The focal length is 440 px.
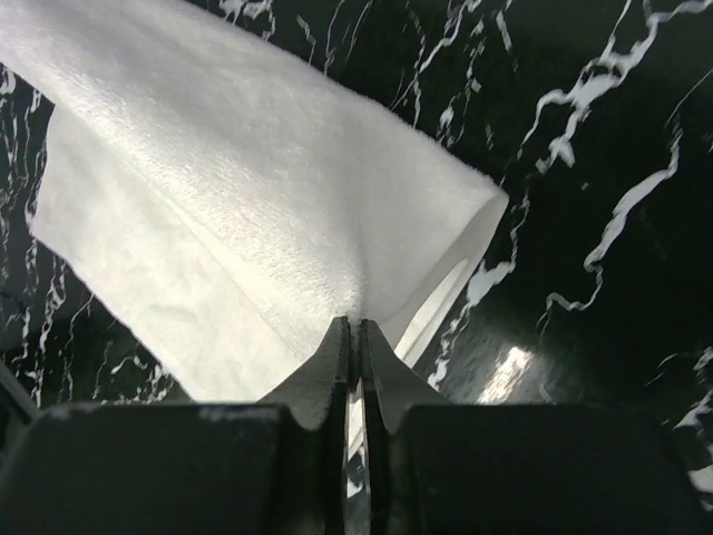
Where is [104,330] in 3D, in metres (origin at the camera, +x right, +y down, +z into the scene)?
(-0.224, 0.051, 0.378)

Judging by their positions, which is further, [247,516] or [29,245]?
[29,245]

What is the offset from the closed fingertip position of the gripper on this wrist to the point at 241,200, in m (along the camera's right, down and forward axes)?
(-0.046, -0.048, 0.026)

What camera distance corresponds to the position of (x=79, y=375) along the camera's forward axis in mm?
405

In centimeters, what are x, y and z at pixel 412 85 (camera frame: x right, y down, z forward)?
(2.7, -9.6, 22.4)

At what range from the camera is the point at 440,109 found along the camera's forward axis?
0.22 metres

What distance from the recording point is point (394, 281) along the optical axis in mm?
167

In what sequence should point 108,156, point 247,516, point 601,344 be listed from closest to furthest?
1. point 247,516
2. point 601,344
3. point 108,156

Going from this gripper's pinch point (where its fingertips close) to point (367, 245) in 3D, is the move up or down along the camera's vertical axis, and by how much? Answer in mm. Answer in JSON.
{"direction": "up", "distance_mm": 30}

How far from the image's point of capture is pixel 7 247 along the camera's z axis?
0.45 m

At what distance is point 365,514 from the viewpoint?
10.40 inches

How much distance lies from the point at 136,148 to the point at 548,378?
0.22 metres

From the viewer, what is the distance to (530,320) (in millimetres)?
208

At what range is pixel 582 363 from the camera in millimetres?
199

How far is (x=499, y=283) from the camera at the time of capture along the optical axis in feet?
0.70

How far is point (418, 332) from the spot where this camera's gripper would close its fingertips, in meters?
0.09

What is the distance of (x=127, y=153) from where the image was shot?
195 mm

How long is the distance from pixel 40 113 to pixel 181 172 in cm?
31.6

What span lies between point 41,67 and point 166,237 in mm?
134

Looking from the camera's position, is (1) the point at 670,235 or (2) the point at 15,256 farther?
(2) the point at 15,256

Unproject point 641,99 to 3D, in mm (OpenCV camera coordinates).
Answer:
(116, -71, 178)

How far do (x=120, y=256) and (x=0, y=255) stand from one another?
214 millimetres

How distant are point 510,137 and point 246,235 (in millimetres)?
129

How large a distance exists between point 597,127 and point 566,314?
0.08 metres

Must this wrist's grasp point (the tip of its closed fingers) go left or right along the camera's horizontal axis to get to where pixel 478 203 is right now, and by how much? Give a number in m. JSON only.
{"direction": "right", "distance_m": 0.052}

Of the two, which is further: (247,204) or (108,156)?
(108,156)

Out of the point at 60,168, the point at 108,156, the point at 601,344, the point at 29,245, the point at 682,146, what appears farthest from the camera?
the point at 29,245
